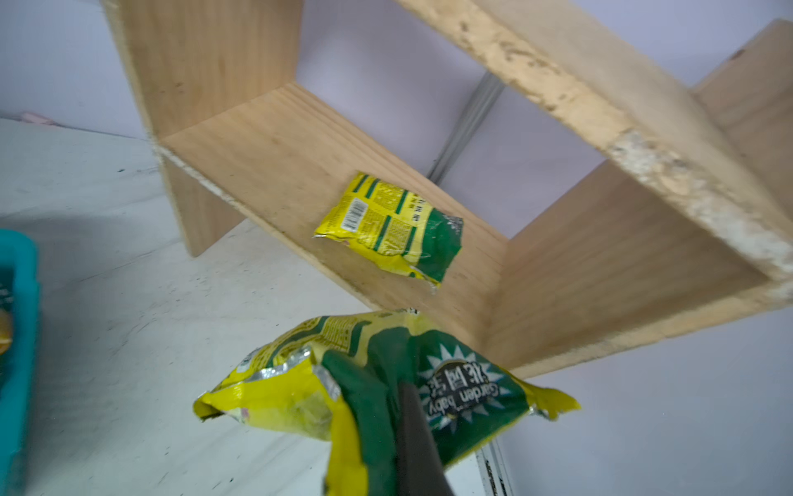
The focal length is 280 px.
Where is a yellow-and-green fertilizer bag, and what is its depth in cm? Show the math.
Pixel: (384, 221)
Opposite edges: (339, 202), (453, 257)
Apparent size = sqrt((453 - 339)^2 + (257 - 202)^2) = 127 px
Real size: about 12.4 cm
Distance = focal length * real size / apparent size = 280 * 12.4 / 127 = 27.3 cm
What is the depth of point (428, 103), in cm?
55.8
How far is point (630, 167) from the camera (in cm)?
11.0
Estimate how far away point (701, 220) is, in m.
0.110
